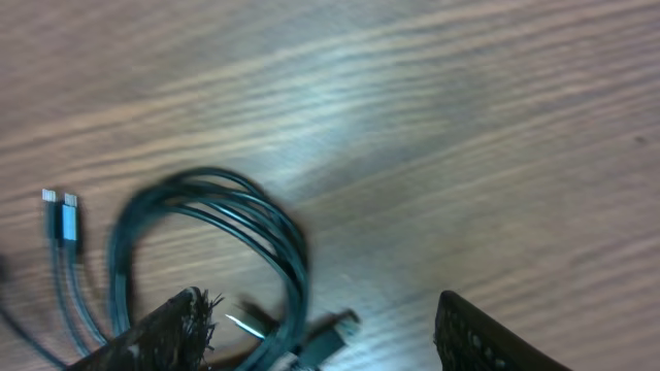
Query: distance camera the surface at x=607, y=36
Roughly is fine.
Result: 191 mm
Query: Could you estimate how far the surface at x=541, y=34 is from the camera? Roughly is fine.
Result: 192 mm
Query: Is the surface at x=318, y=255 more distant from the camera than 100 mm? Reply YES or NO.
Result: YES
